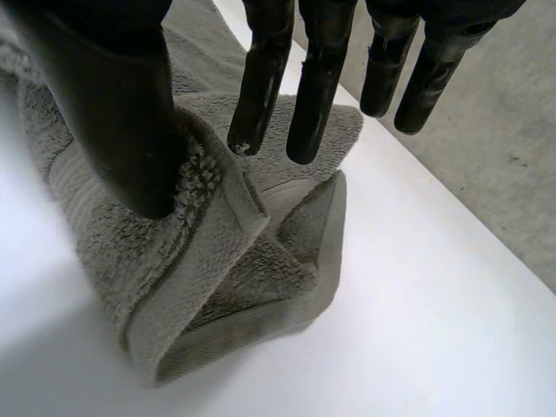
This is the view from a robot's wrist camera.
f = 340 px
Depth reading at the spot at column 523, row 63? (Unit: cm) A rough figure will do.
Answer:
51 centimeters
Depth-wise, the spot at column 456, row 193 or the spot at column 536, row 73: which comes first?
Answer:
The spot at column 536, row 73
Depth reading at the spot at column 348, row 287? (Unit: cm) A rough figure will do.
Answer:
34 centimeters
